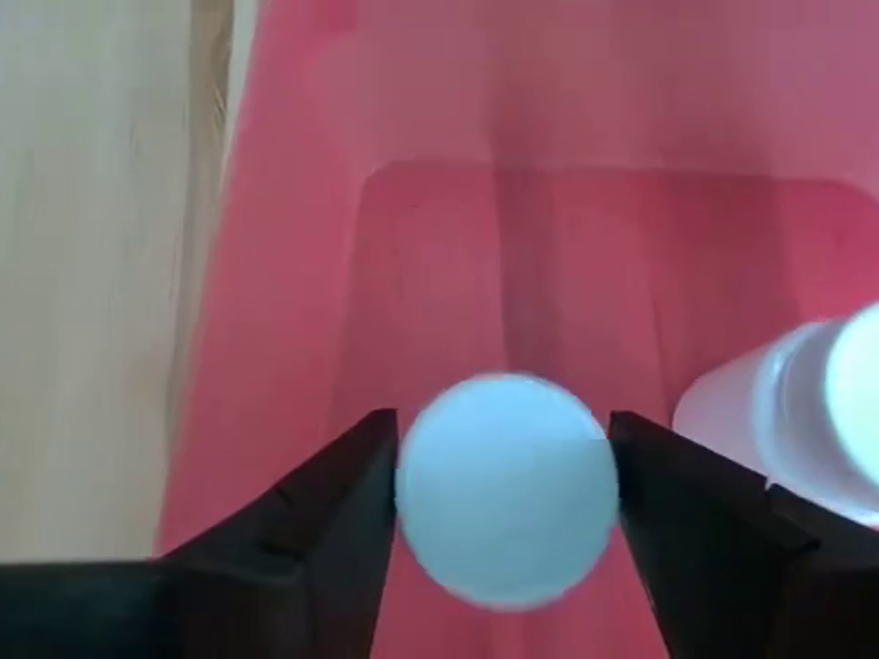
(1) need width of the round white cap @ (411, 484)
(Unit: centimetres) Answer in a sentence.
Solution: Width-wise, the round white cap @ (411, 484) comes in at 3.5 cm.
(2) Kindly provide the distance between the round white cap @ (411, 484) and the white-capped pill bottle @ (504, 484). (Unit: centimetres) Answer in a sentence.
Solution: The white-capped pill bottle @ (504, 484) lies at a distance from the round white cap @ (411, 484) of about 1.5 cm.
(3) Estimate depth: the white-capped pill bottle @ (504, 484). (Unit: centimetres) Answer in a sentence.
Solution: In this image, the depth of the white-capped pill bottle @ (504, 484) is roughly 9.5 cm.
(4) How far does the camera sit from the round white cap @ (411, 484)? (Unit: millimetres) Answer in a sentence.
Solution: Along the camera's viewing axis, the round white cap @ (411, 484) is 95 mm out.
